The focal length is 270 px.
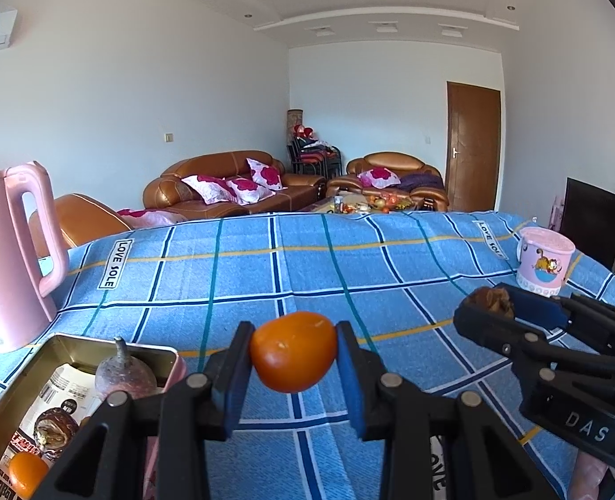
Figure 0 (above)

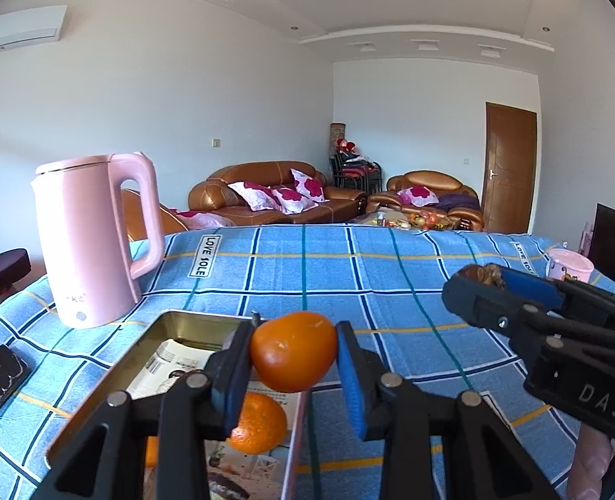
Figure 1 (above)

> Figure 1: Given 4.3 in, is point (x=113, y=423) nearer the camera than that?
yes
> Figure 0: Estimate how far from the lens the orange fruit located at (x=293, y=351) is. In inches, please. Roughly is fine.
approx. 4 in
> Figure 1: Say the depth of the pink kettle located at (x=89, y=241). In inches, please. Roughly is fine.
approx. 10 in
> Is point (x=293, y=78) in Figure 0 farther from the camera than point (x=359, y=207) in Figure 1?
yes
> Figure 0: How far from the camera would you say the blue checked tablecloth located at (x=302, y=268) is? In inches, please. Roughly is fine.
approx. 13 in
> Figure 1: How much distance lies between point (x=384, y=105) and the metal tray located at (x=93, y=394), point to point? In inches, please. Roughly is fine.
approx. 185 in
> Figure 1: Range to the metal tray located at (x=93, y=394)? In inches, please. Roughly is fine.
approx. 5 in
